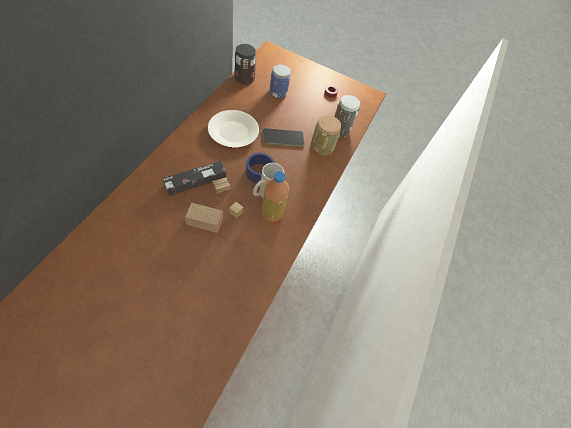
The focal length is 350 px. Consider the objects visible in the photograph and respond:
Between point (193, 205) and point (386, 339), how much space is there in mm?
624

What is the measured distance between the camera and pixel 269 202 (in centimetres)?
99.7

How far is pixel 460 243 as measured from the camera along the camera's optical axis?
6.689 feet

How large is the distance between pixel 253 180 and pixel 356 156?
51.29 inches

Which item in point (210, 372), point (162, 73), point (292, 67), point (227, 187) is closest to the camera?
point (210, 372)

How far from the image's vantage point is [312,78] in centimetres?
146.1

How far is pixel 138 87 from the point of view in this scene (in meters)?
1.215

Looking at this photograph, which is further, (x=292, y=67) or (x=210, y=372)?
(x=292, y=67)

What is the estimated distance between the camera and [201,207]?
1.016 m

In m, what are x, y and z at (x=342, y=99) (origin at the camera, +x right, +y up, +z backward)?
(0.197, 0.393, -1.205)

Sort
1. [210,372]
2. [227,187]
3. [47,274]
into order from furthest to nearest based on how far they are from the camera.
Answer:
[227,187]
[47,274]
[210,372]

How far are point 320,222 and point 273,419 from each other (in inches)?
39.15

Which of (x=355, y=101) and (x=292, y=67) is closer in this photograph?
(x=355, y=101)

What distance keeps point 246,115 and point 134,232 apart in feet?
1.869

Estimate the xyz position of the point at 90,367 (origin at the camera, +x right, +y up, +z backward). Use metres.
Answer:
(-0.451, -0.354, -0.811)

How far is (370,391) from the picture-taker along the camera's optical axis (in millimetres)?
687

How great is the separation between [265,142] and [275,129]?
0.073 metres

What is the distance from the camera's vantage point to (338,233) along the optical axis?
1961 millimetres

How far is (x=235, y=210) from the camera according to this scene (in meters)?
1.046

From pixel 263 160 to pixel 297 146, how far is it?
0.502 feet

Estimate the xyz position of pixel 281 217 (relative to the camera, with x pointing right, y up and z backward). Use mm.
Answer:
(-12, -10, -1083)

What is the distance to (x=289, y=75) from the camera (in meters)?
1.304

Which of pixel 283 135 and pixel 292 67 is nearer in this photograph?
pixel 283 135
